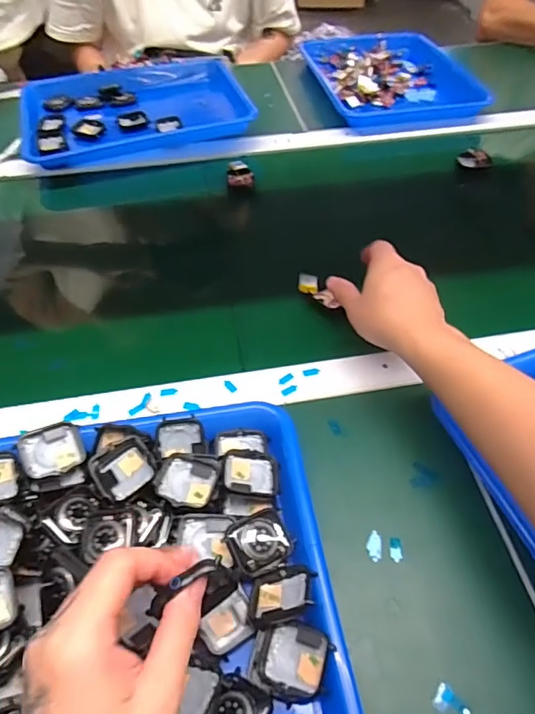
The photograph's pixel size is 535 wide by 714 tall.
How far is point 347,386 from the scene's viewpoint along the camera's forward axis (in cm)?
44.6

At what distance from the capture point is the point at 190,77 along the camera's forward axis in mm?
808

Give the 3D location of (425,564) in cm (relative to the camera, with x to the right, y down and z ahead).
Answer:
(11.5, 15.1, 36.0)

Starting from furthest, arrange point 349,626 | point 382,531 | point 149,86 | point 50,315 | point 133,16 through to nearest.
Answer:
1. point 50,315
2. point 133,16
3. point 149,86
4. point 382,531
5. point 349,626

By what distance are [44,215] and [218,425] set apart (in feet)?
3.292

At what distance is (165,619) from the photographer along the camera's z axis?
0.252 m

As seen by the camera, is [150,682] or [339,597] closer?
[150,682]

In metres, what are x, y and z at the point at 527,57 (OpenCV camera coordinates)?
(0.511, -0.589, 0.973)

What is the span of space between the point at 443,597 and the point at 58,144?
686 millimetres

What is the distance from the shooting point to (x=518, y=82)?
1.005 m

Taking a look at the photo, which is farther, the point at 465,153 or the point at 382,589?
the point at 465,153

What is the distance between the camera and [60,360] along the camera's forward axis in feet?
4.364

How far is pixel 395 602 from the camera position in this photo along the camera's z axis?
0.345 meters

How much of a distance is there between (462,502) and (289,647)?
17.0 cm

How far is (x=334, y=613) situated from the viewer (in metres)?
0.317

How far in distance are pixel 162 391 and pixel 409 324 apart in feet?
0.734

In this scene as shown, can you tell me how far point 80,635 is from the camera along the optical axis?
8.64 inches

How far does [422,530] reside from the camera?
0.375 m

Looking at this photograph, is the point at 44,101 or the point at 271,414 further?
the point at 44,101

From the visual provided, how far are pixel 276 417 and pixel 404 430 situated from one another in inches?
4.31

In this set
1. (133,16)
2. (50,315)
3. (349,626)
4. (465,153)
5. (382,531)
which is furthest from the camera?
(50,315)

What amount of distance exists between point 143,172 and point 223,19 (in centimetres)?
48.0

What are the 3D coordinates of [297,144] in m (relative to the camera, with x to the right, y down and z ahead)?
(0.044, -0.311, 0.725)
